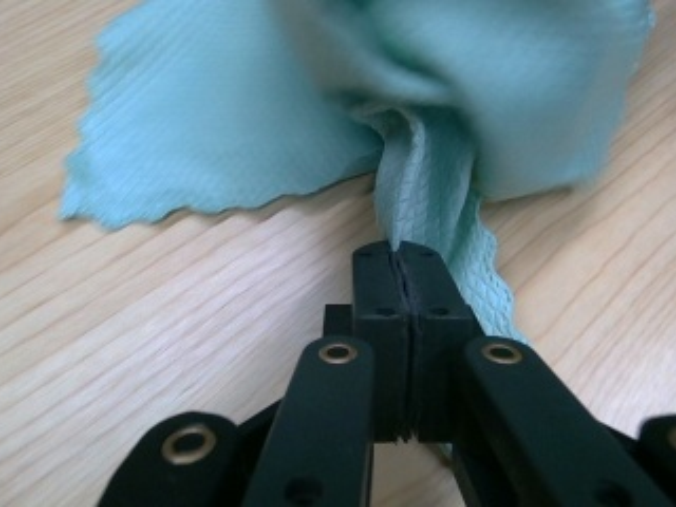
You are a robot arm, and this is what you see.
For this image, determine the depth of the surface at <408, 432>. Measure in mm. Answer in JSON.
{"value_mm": 78}
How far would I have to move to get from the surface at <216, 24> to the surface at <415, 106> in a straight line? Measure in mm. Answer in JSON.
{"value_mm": 84}
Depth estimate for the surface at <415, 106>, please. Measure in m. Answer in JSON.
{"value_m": 0.095}
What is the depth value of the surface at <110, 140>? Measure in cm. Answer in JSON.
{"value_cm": 14.1}
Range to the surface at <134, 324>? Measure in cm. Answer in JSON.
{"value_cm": 11.7}
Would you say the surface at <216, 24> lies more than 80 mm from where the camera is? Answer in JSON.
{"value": true}
